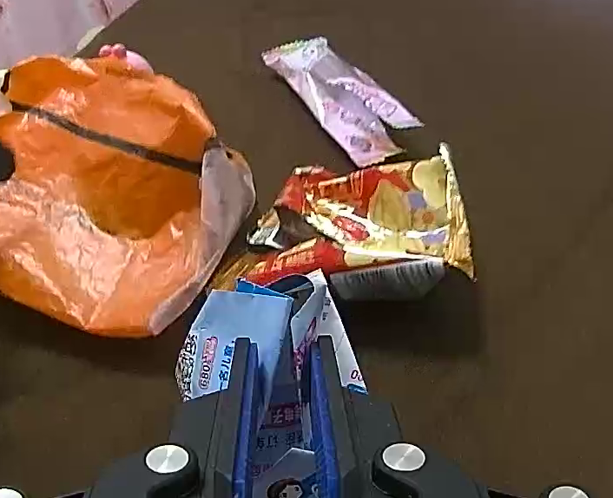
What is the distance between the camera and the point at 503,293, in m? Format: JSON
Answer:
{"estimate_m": 0.175}
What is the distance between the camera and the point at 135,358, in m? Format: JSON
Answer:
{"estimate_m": 0.177}
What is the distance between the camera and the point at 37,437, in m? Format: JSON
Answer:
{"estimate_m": 0.158}
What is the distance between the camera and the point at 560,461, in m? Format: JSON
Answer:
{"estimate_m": 0.132}
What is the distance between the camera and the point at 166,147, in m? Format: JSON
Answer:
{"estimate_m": 0.188}
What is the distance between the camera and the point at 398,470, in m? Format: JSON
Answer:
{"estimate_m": 0.077}
